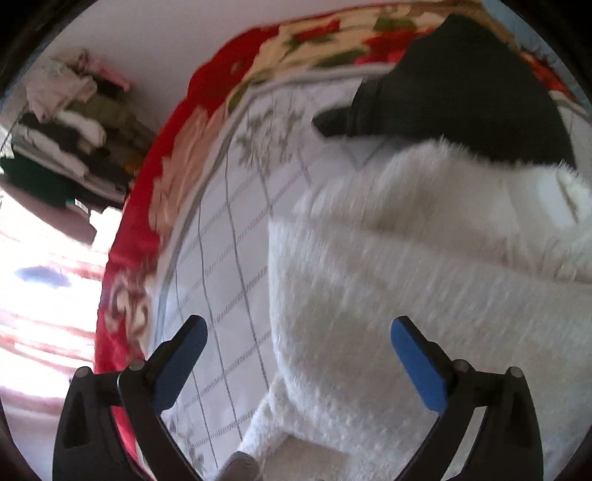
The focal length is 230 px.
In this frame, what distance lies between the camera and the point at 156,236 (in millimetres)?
357

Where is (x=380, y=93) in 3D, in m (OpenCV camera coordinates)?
(0.081, -0.155, 0.175)

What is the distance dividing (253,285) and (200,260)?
0.096 metres

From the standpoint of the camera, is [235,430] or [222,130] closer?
[235,430]

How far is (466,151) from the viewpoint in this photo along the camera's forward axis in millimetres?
151

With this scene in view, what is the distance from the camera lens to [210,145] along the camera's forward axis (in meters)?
0.376

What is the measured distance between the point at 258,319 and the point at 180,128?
503 millimetres

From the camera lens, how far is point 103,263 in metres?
1.106

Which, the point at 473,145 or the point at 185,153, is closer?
the point at 473,145

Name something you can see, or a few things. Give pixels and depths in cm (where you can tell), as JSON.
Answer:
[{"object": "red floral blanket", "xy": [174, 178], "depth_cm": 39.4}, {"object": "fluffy white fleece garment", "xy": [389, 289]}, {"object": "black garment", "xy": [463, 96], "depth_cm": 13.9}]

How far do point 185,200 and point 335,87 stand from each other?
308mm

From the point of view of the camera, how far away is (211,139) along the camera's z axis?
38.2 centimetres

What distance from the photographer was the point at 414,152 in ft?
0.511

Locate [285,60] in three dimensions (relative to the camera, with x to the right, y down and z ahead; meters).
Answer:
(-0.031, -0.452, 0.402)

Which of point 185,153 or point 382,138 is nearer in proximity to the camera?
point 382,138

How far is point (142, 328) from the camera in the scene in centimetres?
30.9

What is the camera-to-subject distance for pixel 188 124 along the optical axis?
44.3cm

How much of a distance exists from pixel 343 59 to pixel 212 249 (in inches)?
16.23
